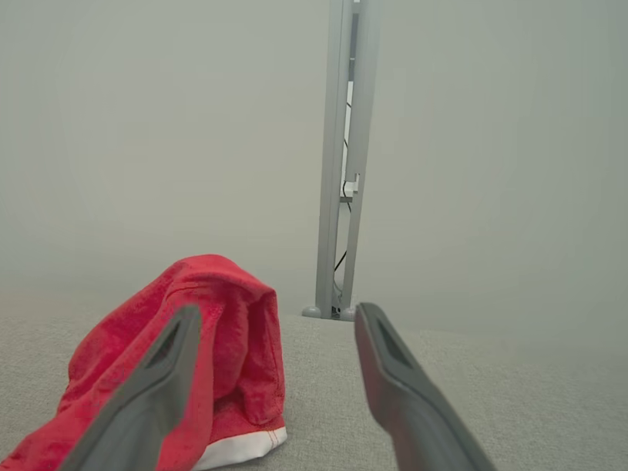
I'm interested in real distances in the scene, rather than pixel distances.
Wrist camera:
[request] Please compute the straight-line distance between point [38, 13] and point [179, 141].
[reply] 314 millimetres.
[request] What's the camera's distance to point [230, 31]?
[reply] 631 millimetres.
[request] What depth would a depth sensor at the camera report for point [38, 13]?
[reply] 635 millimetres.
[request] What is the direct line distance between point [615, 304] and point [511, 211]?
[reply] 247 millimetres.
